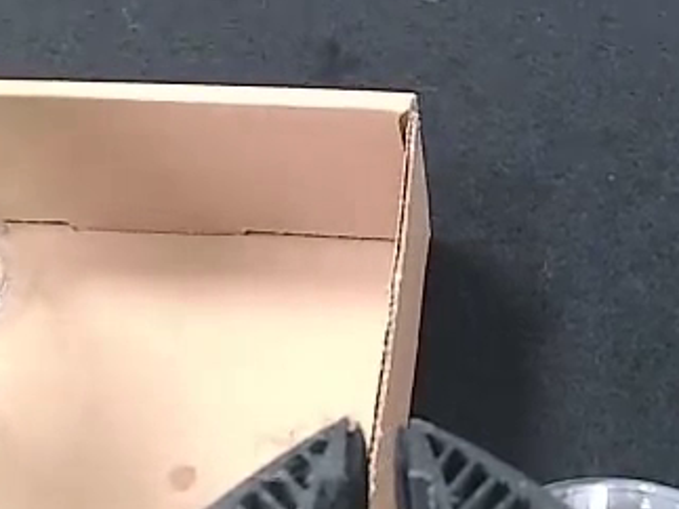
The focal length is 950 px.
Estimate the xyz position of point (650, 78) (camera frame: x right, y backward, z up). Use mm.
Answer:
(93, -281, 53)

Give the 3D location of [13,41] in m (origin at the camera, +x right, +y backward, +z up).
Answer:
(-0.106, -0.333, 0.070)

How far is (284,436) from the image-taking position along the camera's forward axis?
0.223 metres

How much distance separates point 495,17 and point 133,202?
130 millimetres

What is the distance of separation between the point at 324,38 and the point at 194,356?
0.400 feet

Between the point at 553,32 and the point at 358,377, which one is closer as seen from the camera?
the point at 358,377

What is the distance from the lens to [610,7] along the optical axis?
0.299 m

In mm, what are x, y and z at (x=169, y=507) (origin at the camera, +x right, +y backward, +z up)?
(-38, -219, -57)

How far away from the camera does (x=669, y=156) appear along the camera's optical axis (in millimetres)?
265

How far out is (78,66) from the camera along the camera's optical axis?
1.052ft

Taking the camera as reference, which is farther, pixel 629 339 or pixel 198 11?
pixel 198 11

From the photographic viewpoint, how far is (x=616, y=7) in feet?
0.979

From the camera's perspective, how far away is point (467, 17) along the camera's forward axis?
0.305 m

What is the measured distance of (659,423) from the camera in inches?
8.77

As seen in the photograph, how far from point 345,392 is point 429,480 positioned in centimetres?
10.5

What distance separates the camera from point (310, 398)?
0.744 ft

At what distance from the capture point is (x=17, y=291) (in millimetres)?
260

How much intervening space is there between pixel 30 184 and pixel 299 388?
0.328ft

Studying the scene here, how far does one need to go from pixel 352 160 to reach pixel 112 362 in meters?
0.077

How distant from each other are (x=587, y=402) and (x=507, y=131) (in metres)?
0.088

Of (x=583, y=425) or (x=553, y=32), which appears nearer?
(x=583, y=425)
